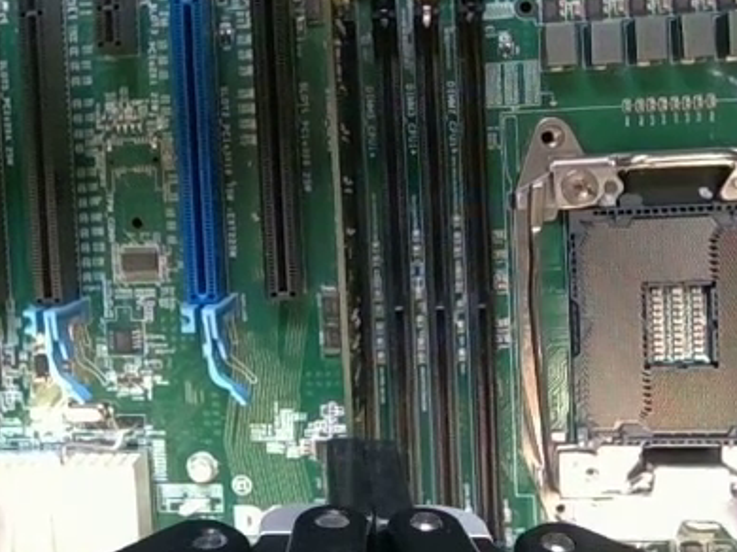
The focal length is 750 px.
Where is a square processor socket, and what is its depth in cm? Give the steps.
Pixel: (675, 286)
Opposite edges: (681, 206), (681, 443)
Size in pixels = 443 - 206 = 237 px
Actual size: about 5.8 cm
Depth = focal length * actual size / size in pixels = 750 * 5.8 / 237 = 18.4 cm
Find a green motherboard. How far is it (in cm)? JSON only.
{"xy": [479, 38], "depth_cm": 18.0}
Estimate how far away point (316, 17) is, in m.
0.189
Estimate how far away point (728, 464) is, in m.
0.178
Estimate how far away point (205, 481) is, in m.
0.197
